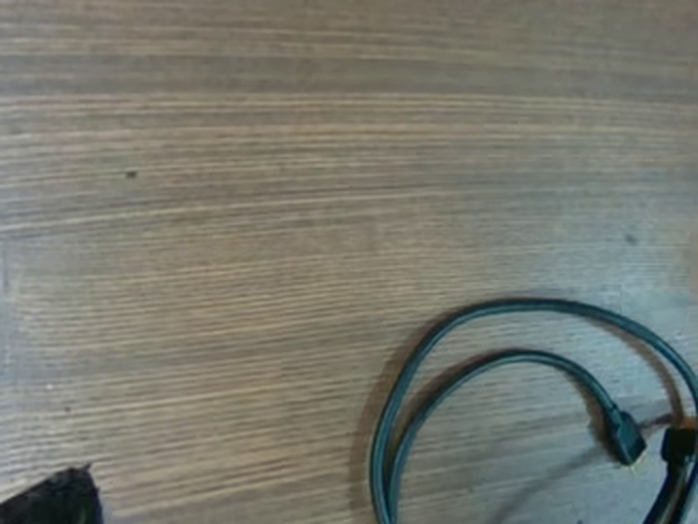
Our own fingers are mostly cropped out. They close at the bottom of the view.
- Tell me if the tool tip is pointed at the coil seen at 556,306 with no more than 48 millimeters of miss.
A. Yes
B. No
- B
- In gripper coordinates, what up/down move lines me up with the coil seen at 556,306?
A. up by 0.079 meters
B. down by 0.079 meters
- B
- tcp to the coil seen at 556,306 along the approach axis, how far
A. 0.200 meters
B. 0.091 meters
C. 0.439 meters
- A
